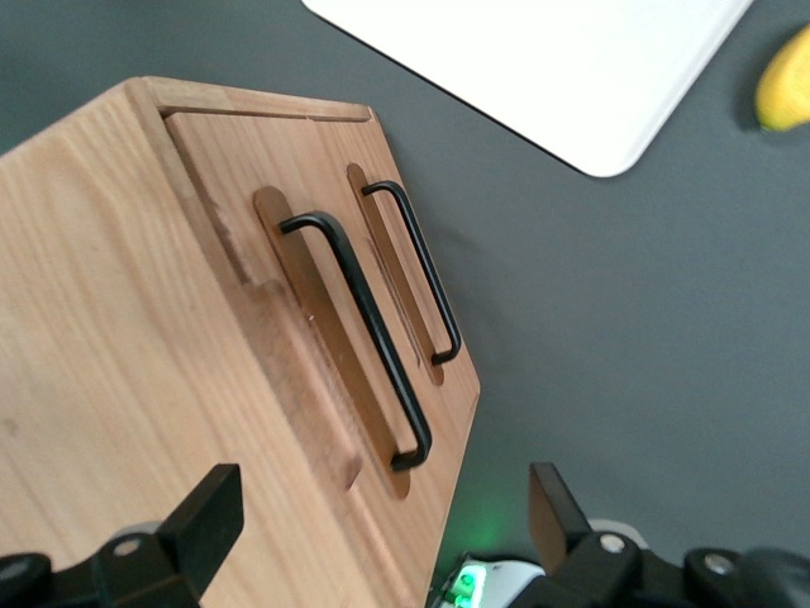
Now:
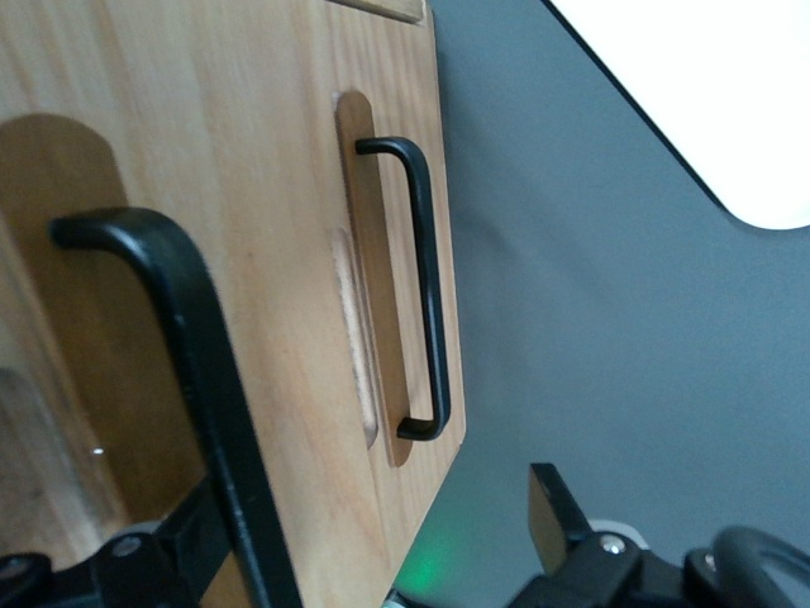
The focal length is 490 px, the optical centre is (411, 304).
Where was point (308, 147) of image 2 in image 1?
[341, 195]
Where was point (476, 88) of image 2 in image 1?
[415, 147]
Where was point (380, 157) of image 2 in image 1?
[375, 196]
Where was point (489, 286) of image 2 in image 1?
[462, 272]
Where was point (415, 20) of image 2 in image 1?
[368, 119]
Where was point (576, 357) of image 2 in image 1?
[535, 300]
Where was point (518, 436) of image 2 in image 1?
[517, 374]
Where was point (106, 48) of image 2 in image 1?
[271, 162]
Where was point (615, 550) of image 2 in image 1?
on the gripper
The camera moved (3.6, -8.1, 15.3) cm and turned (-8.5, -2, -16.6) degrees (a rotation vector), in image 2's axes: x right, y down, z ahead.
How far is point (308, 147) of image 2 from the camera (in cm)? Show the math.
Match in image 1: (341, 195)
Lens distortion: small
With the camera's turn undone = (341, 195) rotated by (8.5, 2, 16.6) degrees = (402, 103)
Disparity in x = 402 - 308 = 94 px
Pixels from centre = 402 - 411 = -9 px
Depth = (focal length * move right - pixels from centre * move ahead) / disparity = (490 * 3.6 - (-9) * 15.3) / 94 = (1764 - (-137.7)) / 94 = 1901.7 / 94 = 20.2 cm
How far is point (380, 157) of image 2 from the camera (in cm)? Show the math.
Match in image 1: (375, 196)
Lens distortion: small
With the camera's turn undone = (375, 196) rotated by (8.5, 2, 16.6) degrees = (435, 114)
Disparity in x = 435 - 380 = 55 px
Pixels from centre = 435 - 411 = 24 px
Depth = (focal length * move right - pixels from centre * move ahead) / disparity = (490 * 3.6 - 24 * 15.3) / 55 = (1764 - 367.2) / 55 = 1396.8 / 55 = 25.4 cm
